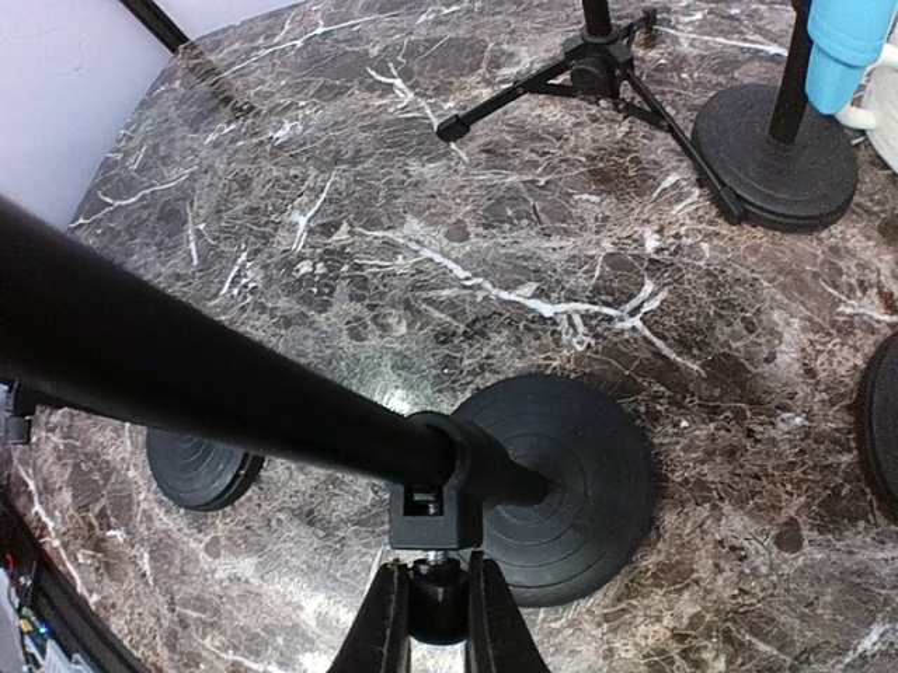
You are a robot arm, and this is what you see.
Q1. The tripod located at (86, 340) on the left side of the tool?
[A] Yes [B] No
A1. A

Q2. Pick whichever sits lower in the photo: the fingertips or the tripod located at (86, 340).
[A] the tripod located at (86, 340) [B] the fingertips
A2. B

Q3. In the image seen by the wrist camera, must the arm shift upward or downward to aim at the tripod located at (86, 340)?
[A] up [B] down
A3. A

